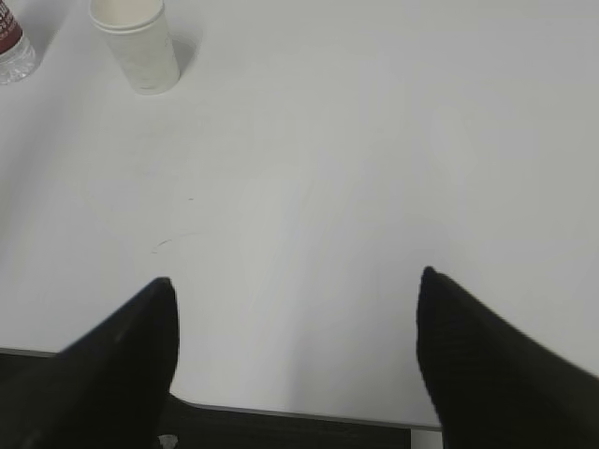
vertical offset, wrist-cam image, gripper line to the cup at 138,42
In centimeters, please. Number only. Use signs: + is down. -3.6
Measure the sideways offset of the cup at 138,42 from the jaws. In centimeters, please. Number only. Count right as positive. -13.4
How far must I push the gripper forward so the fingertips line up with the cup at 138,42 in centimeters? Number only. 34.0
